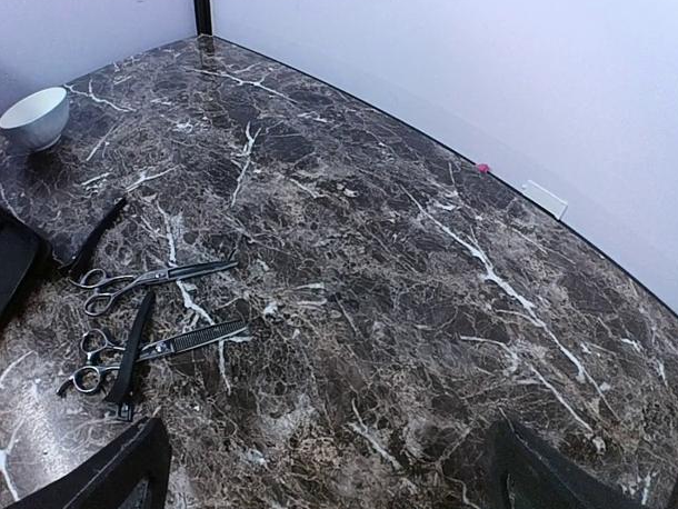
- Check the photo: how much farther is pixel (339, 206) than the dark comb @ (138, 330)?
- about 12.5 centimeters
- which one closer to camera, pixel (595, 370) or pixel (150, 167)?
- pixel (595, 370)
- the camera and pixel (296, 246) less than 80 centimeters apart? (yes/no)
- yes
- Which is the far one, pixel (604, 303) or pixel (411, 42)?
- pixel (411, 42)
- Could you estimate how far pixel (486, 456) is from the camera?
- about 23.7 centimeters
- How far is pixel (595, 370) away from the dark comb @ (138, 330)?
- about 39.7 centimeters
